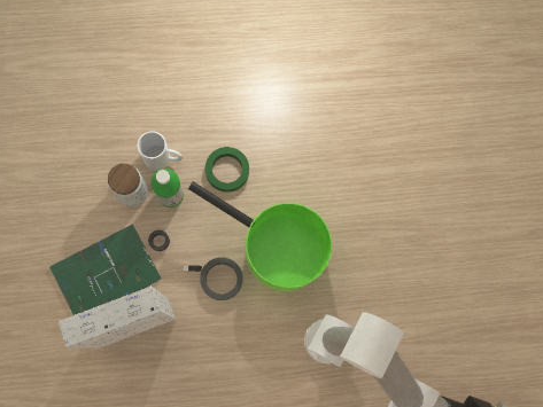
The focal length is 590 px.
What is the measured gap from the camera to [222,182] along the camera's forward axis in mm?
1482

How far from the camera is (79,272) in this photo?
1420 mm

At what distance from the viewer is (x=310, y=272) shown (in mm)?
1462

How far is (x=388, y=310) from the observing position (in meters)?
1.455

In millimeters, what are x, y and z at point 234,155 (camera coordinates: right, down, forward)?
(-93, -120, 1502)

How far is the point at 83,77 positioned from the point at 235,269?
0.644m

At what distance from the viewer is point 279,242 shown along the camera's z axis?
4.839 feet

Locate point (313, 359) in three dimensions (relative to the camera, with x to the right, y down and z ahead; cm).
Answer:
(10.3, 37.9, 140.8)

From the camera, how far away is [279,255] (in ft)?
4.813

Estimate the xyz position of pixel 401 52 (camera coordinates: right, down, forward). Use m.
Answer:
(0.345, -0.401, 1.625)

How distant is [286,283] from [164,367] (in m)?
0.359

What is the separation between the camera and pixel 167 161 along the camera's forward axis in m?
1.480

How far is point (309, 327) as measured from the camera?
1.410m

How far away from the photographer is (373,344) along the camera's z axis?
1.007 m
